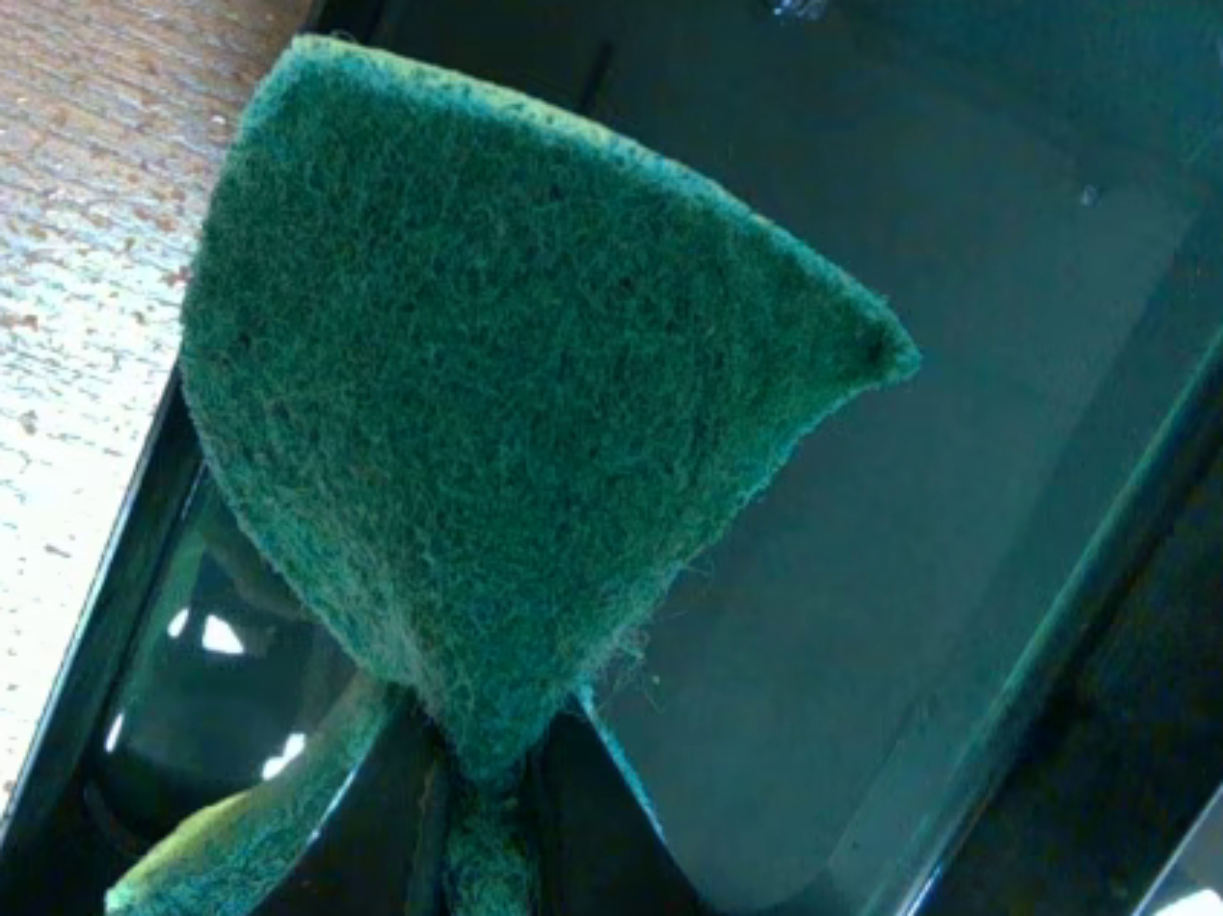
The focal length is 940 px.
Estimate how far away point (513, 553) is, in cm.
8.3
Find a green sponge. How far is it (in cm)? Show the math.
Location: (521, 348)
Edge pixels: (244, 124), (691, 556)
Size in the image = sqrt((691 - 244)^2 + (556 - 124)^2) = 622 px
True size: about 5.8 cm
Distance = focal length * true size / size in the image = 940 * 5.8 / 622 = 8.8 cm
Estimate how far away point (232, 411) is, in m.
0.089
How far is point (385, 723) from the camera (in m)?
0.085
